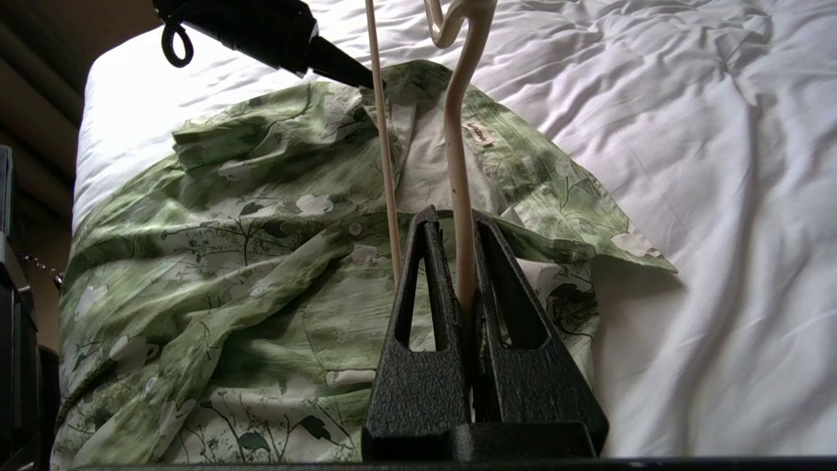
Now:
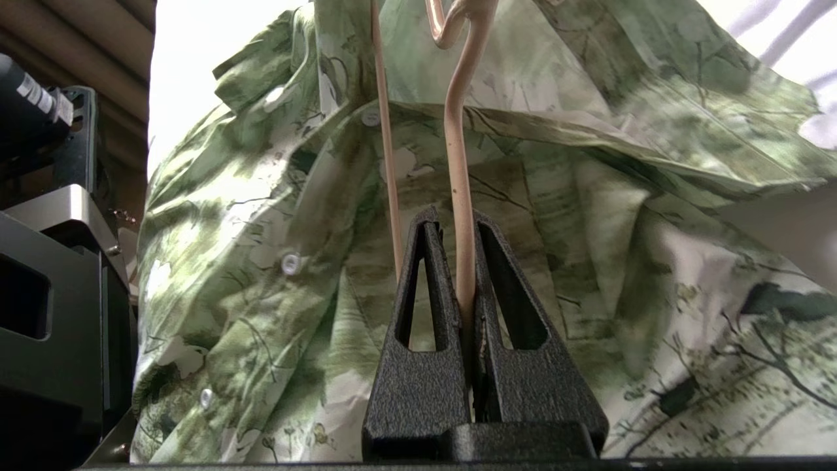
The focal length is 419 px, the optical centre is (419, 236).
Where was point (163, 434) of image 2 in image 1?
[96, 426]
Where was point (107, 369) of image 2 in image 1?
[18, 394]
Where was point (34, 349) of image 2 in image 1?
out of view
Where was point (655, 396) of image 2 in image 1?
hidden
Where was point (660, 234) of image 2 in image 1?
hidden
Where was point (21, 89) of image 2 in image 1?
out of view
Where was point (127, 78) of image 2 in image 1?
[18, 141]
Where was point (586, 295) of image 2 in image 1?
hidden
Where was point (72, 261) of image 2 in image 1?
out of view
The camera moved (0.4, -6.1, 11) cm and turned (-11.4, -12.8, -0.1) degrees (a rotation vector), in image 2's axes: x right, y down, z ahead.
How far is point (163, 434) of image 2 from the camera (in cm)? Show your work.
Same point in image 1: (96, 426)
Lens distortion: small
With the camera's turn undone = (96, 426) rotated by (11.4, 12.8, 0.1) degrees = (239, 316)
Parallax in y = 316 - 434 = -118 px
Pixels from centre = 316 - 236 = 80 px
Depth = (focal length * move down - pixels from centre * move ahead) / parallax = (419 * (-6.1) - 80 * 11) / (-118) = (-2555.9 - 880) / (-118) = -3435.9 / (-118) = 29.1 cm
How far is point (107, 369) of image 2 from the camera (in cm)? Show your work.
Same point in image 1: (18, 394)
Lens distortion: small
With the camera's turn undone = (18, 394) rotated by (11.4, 12.8, 0.1) degrees = (181, 287)
Parallax in y = 287 - 369 = -82 px
Pixels from centre = 287 - 236 = 51 px
Depth = (focal length * move down - pixels from centre * move ahead) / parallax = (419 * (-6.1) - 51 * 11) / (-82) = (-2555.9 - 561) / (-82) = -3116.9 / (-82) = 38.0 cm
